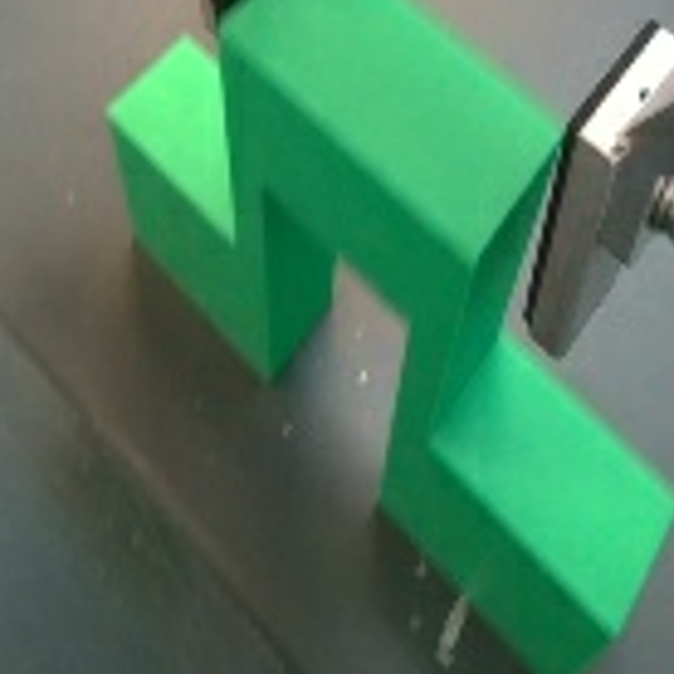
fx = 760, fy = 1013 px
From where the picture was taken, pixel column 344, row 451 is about 22 centimeters away.
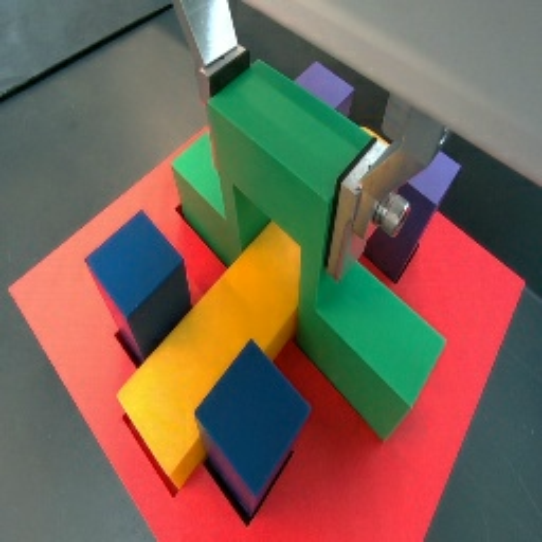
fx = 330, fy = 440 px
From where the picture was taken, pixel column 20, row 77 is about 34 centimeters away.
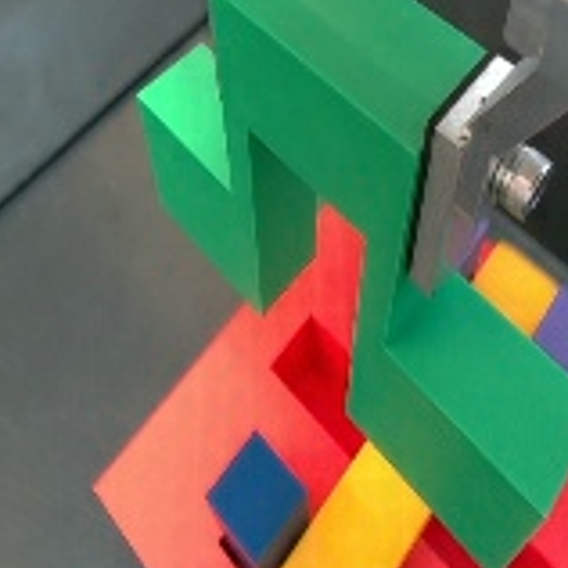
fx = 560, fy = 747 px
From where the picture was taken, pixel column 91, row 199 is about 43 centimeters away.
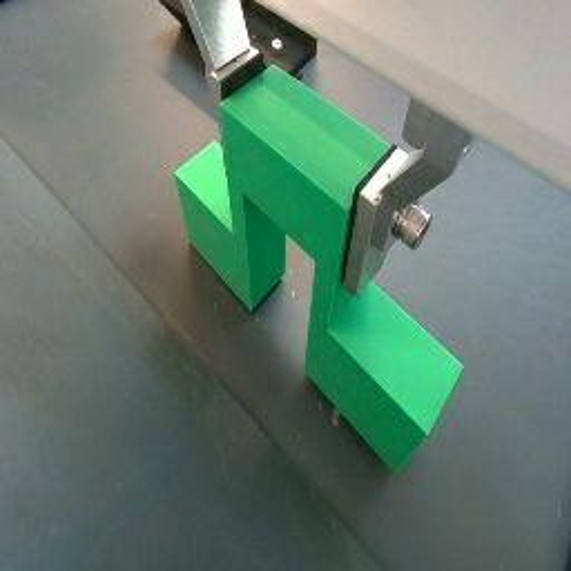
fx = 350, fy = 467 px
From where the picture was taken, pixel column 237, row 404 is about 18 centimeters away.
